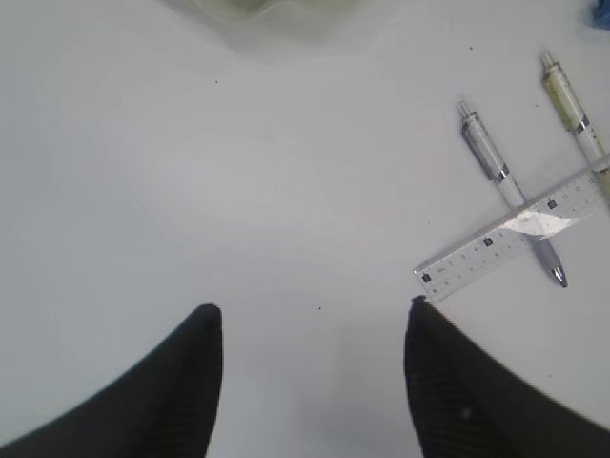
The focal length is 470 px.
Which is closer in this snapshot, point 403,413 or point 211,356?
point 211,356

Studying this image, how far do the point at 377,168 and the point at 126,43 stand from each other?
20.3 cm

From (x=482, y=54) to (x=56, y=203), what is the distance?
1.058 feet

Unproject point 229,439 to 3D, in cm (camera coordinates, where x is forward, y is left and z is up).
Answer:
(32.7, 5.3, -15.6)

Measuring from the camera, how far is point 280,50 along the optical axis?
13.43 inches

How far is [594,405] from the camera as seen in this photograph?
0.328 meters

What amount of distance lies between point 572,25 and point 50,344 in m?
0.436

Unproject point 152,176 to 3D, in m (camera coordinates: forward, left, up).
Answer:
(0.336, 0.109, 0.027)

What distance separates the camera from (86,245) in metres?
0.334

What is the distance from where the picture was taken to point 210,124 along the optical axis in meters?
0.338

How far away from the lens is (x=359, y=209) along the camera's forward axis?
0.335 m

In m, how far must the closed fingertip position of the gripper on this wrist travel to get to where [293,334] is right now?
0.217

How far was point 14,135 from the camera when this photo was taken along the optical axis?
0.338 m

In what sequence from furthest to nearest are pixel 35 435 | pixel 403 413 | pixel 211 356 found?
pixel 403 413
pixel 211 356
pixel 35 435

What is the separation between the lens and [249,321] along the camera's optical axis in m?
0.331

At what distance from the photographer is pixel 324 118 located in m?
0.338

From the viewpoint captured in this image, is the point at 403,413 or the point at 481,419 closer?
the point at 481,419

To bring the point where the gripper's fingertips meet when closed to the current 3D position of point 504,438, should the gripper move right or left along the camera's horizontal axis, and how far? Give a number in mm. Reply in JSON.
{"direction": "right", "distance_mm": 26}

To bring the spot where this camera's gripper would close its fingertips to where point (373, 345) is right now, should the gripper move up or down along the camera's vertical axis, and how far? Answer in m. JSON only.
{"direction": "down", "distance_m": 0.061}

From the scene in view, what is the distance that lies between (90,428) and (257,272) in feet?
0.869

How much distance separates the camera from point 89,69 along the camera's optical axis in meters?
0.340

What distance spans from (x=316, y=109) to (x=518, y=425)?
29.1cm

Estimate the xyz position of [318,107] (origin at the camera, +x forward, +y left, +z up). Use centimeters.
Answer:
(33.9, -1.0, 7.6)

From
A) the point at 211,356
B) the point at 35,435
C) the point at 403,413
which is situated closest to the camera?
the point at 35,435

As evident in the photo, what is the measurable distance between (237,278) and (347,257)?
0.260 ft

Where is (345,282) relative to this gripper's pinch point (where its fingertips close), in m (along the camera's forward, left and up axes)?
(0.211, -0.026, -0.018)
